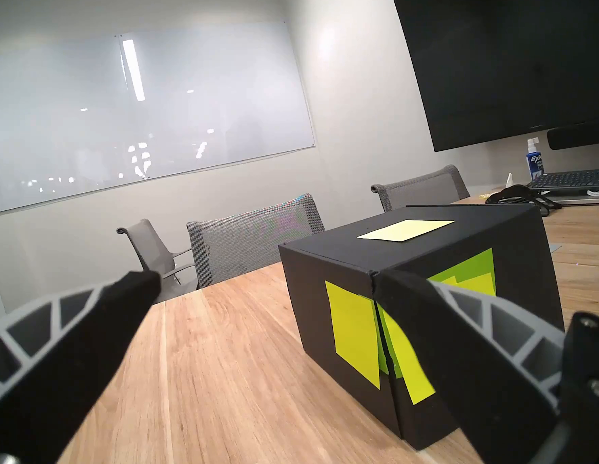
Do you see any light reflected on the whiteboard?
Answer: Yes, bright reflections of lights show on its glossy surface.
Distance of the box located at x=354, y=333 from the lens in centimeters?
Answer: 30.1 cm.
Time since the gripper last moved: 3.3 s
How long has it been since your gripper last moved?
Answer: 3.3 seconds
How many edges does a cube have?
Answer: Twelve edges
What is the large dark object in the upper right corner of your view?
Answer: It is a large black screen mounted on the wall.
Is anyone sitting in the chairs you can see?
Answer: No, the chairs are empty.
